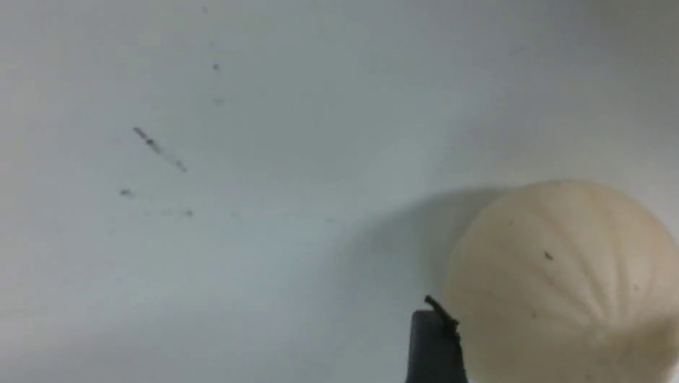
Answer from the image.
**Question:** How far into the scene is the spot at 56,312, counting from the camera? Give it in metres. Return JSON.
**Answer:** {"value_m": 0.156}

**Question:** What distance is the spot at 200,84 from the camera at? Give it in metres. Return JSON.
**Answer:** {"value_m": 0.151}

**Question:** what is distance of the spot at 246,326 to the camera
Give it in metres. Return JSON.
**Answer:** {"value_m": 0.160}

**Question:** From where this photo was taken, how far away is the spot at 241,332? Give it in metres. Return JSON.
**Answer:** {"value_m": 0.160}

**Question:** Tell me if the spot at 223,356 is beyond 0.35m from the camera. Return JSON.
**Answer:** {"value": false}

